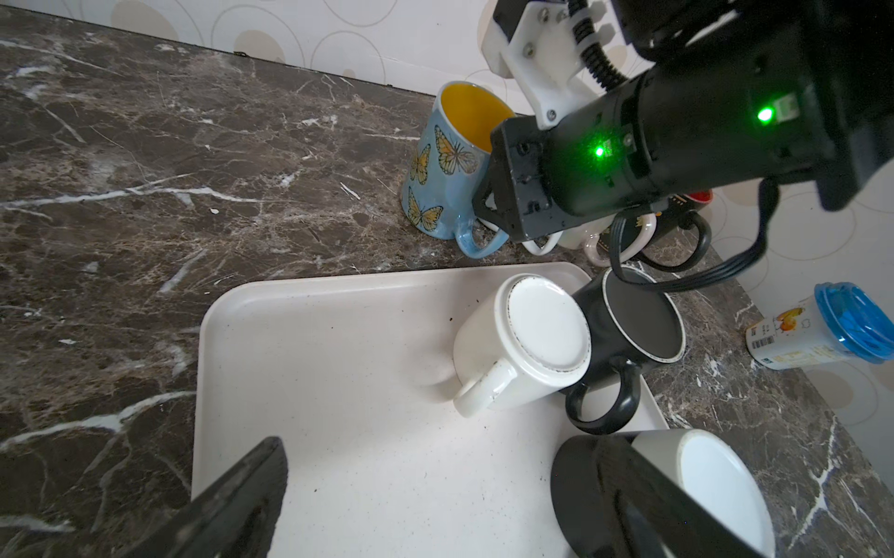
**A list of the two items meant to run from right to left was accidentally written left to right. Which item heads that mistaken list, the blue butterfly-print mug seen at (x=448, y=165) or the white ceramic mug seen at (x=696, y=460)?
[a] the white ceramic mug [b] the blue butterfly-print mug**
b

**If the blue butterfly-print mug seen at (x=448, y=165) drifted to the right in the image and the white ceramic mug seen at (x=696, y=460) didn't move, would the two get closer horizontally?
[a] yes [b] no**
a

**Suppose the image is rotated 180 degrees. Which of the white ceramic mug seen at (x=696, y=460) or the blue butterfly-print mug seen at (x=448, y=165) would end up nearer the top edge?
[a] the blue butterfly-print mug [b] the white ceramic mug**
b

